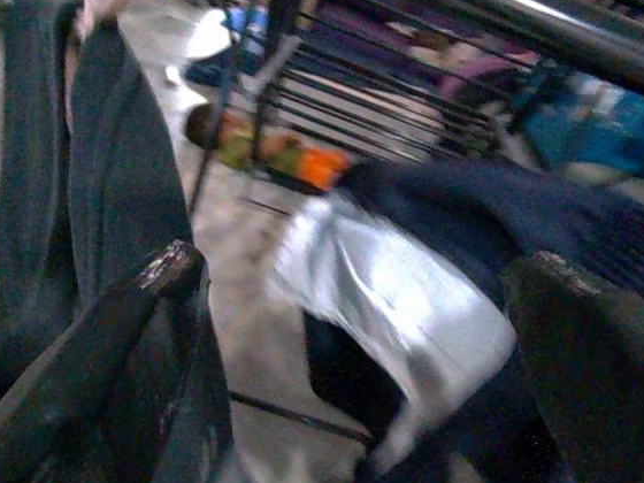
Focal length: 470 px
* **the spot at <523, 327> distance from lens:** 0.096 m
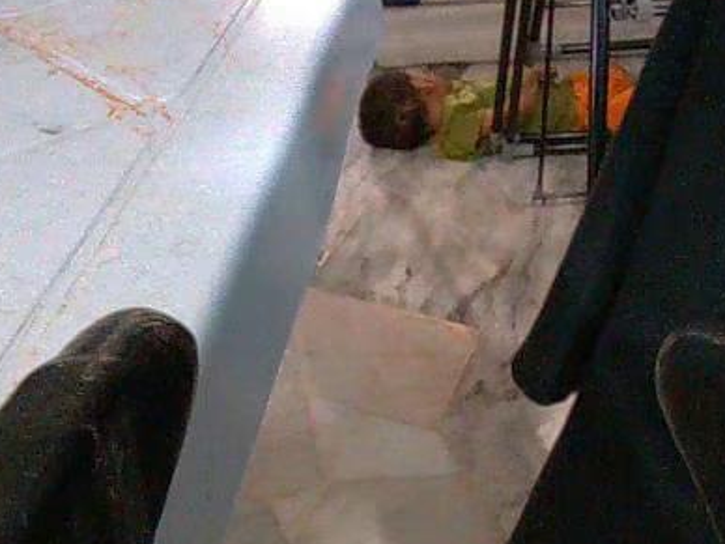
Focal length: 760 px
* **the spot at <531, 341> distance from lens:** 0.474 m
